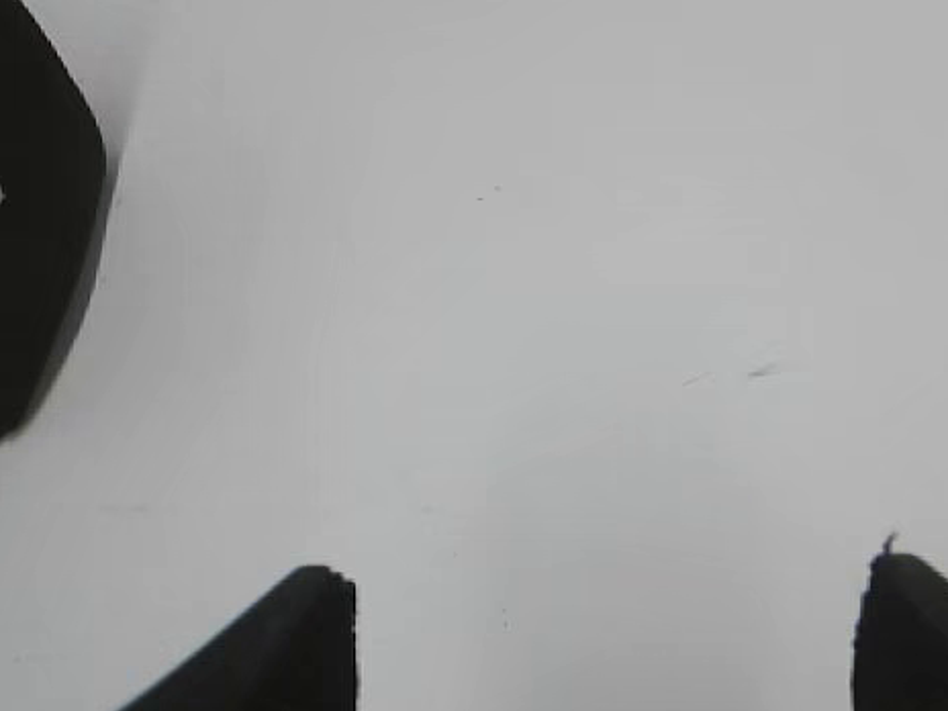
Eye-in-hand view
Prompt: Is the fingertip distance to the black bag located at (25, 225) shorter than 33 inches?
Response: yes

